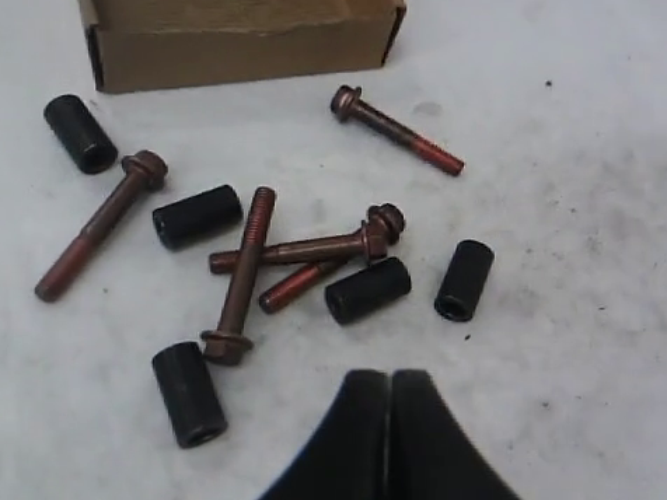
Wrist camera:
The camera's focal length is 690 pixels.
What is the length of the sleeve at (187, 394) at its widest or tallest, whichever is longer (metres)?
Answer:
0.036 metres
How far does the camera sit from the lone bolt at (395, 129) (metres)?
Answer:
0.343 metres
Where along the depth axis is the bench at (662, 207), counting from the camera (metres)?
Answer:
0.361 metres
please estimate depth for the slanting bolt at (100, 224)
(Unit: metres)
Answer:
0.280 metres
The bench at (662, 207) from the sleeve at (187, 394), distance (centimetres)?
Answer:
25.3 centimetres
